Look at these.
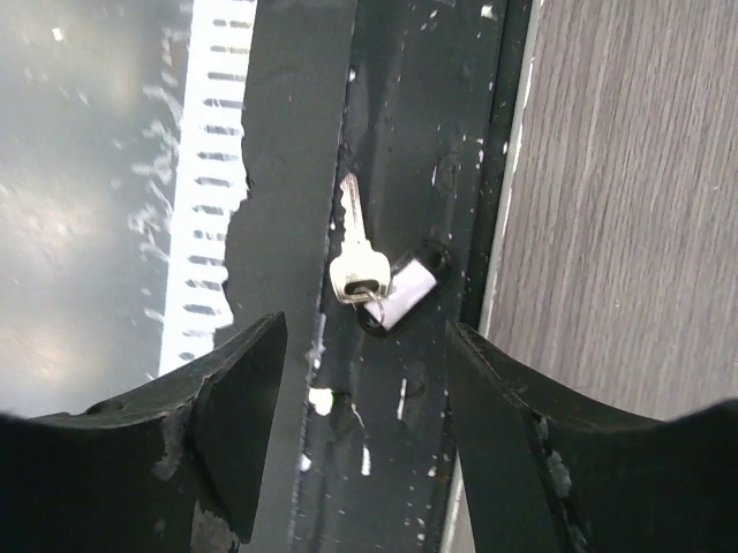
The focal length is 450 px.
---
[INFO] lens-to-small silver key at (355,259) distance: 18.9 cm
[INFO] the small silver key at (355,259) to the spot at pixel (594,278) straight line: 10.0 cm
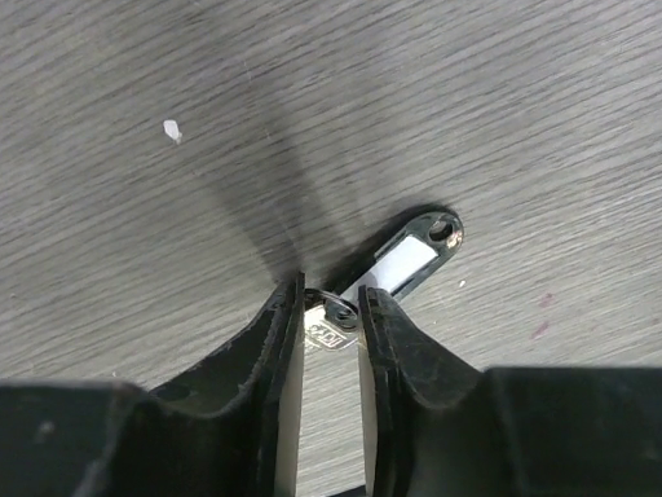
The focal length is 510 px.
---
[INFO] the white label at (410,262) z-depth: 14.6 cm
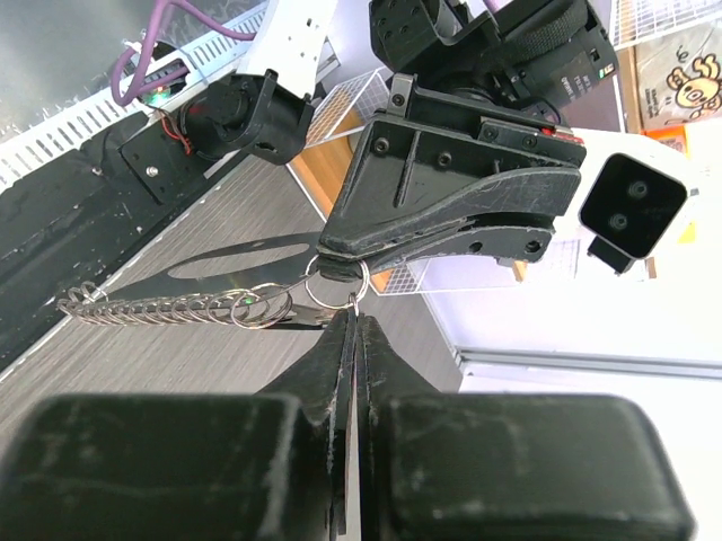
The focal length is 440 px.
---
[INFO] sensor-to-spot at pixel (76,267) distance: 39.8 cm
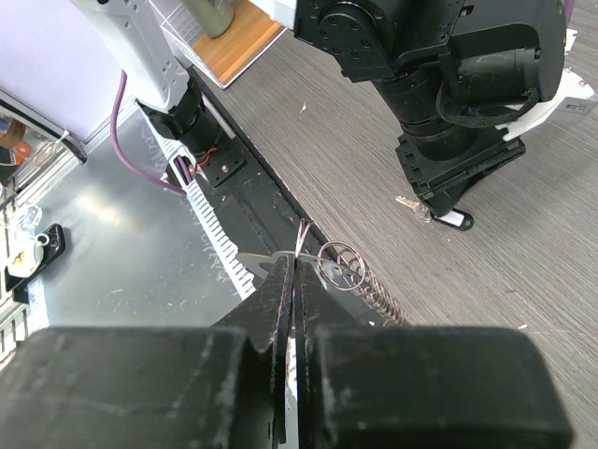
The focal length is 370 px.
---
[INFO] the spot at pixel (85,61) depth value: 72.3 cm
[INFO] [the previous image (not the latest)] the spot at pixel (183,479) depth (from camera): 3.1 cm
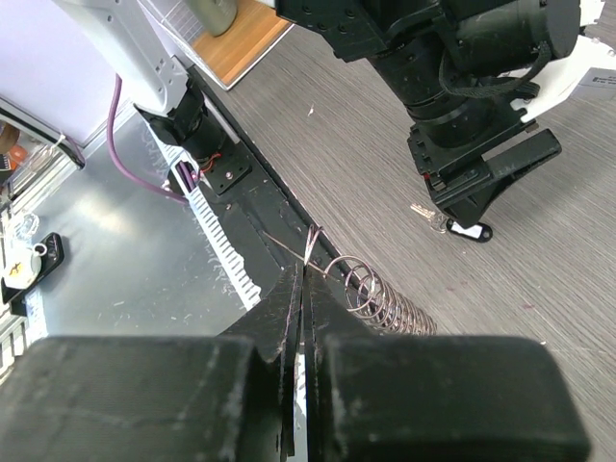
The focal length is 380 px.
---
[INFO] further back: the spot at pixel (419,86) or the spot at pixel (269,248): the spot at pixel (269,248)
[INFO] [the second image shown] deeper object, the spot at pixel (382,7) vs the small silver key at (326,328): the small silver key at (326,328)
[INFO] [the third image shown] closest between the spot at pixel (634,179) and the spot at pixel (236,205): the spot at pixel (634,179)
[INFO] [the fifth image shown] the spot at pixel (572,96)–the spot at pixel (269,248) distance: 39.6 cm
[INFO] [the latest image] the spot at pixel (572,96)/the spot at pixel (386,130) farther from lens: the spot at pixel (386,130)
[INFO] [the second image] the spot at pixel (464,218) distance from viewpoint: 14.2 cm
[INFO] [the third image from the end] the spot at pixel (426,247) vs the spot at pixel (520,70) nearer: the spot at pixel (426,247)
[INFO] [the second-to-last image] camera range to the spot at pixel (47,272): 69.3 cm
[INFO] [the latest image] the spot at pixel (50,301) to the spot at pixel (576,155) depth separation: 27.1 cm
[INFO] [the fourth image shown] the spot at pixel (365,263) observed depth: 43.6 cm
